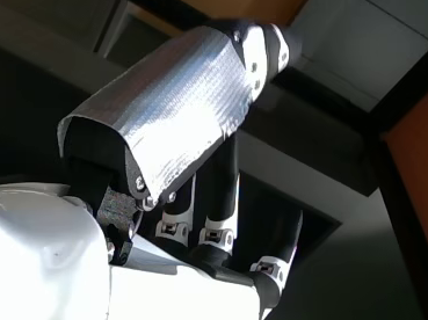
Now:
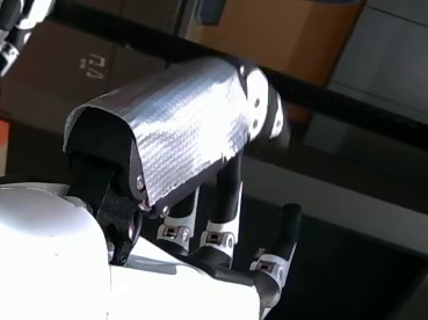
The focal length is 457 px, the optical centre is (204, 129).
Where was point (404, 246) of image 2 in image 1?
[315, 207]
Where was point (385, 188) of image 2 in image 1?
[309, 152]
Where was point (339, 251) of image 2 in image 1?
[256, 203]
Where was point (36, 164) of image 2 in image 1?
out of view
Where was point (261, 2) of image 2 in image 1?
out of view
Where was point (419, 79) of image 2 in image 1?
[361, 56]
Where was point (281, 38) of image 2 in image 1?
out of view
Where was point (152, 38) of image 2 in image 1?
out of view
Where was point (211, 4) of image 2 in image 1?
out of view
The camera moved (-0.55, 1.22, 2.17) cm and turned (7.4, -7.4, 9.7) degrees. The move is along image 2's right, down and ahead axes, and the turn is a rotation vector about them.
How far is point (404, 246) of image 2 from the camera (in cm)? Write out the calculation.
Match in image 1: (315, 207)
Lens distortion: small
Corrected for the turn = (315, 207) rotated by (-7.4, 7.4, -9.7) degrees = (402, 247)
Shift in x = 402 - 404 = -2 px, too small to triangulate
Depth ≈ 232.0 cm
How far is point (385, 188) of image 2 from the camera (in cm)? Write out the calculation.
Match in image 1: (309, 152)
Lens distortion: small
Corrected for the turn = (309, 152) rotated by (-7.4, 7.4, -9.7) degrees = (383, 190)
Shift in x = 383 - 385 = -2 px, too small to triangulate
Depth ≈ 231.1 cm
